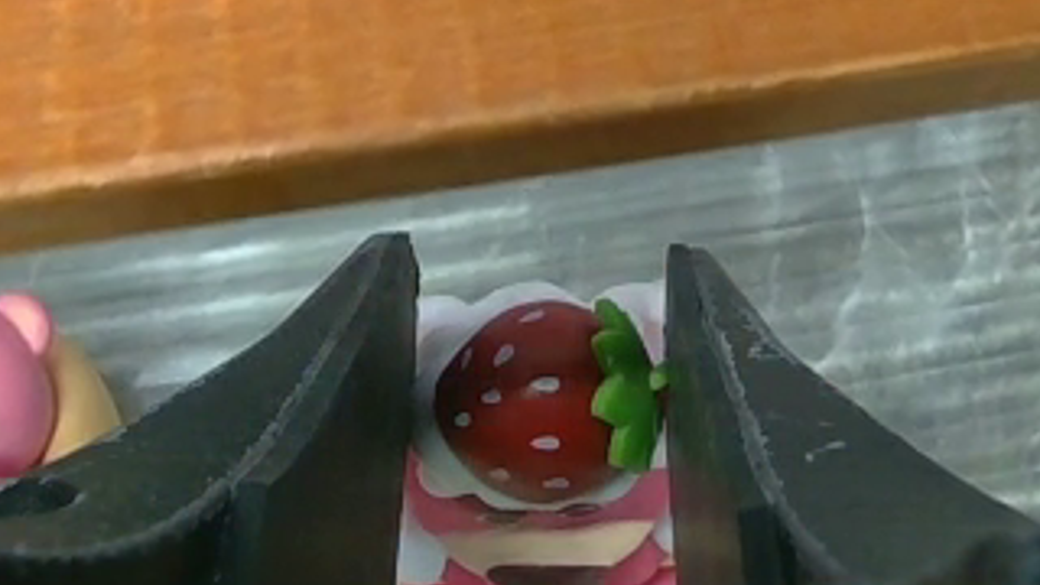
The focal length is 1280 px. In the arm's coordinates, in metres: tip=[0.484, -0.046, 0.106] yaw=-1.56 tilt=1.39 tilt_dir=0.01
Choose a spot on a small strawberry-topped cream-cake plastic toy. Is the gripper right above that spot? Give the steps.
Small strawberry-topped cream-cake plastic toy: at (534, 489)
Going straight down, the gripper lands at: (549, 273)
Offset right in the image ≈ -0.001 m
Offset up in the image ≈ -0.025 m
Image right, in the arm's axes = (cos(yaw), sin(yaw)) = (cos(-1.56), sin(-1.56)) = (0.011, -1.000)
Image up, in the arm's axes = (-sin(yaw), cos(yaw)) = (1.000, 0.011)
Move = offset right * image right + offset up * image up = -0.001 * (0.011, -1.000) + (-0.025) * (1.000, 0.011) = (-0.025, 0.001) m
Goal = tip + move = (0.484, -0.046) + (-0.025, 0.001) = (0.459, -0.045) m
Distance to move = sqrt((-0.025)^2 + 0.001^2) = 0.025 m
Lined up (within 0.02 m)? 0.025 >= 0.02, so no
